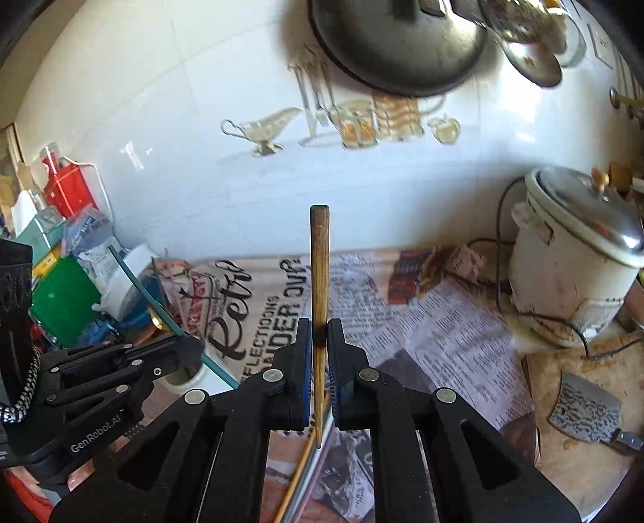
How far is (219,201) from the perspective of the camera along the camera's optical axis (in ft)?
1.434

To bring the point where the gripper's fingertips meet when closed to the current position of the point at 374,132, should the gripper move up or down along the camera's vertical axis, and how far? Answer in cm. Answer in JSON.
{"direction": "up", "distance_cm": 23.4}

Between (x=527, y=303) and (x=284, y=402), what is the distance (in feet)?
1.274

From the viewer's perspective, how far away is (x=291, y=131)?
0.340 metres

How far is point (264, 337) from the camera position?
41.2cm

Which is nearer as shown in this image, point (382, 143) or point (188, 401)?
point (188, 401)

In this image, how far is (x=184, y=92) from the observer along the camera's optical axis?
297mm

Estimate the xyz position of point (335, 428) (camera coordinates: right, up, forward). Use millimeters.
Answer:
(27, -210, 271)

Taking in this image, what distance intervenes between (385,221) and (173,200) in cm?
42.2

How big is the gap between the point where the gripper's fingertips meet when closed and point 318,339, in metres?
0.012

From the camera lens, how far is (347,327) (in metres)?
0.394

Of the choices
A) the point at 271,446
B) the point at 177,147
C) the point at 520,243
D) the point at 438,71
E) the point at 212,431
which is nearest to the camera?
the point at 212,431

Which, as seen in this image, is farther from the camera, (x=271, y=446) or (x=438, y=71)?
(x=271, y=446)

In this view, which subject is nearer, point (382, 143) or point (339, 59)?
point (339, 59)

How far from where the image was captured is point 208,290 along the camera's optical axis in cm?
54.0

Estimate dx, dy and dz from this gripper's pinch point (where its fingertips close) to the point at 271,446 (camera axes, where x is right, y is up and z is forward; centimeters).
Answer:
(-5.9, -20.4, 13.4)

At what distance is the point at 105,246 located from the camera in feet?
1.387

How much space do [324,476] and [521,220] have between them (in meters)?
0.408

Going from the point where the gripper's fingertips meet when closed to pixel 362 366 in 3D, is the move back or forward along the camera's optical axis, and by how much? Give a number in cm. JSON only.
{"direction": "back", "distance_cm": 4.5}

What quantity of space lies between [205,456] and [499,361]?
1.257 ft

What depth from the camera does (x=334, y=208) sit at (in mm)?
420

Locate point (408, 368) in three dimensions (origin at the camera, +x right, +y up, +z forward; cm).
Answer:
(13.2, -14.5, 31.1)

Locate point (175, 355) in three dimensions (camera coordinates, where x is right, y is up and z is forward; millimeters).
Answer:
(-86, -56, 130)

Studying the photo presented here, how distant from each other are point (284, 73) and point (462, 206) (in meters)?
0.362

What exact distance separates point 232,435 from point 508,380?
1.219 feet

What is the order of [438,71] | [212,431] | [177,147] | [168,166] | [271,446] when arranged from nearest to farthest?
[212,431] → [438,71] → [271,446] → [177,147] → [168,166]

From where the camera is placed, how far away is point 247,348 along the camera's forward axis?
400mm
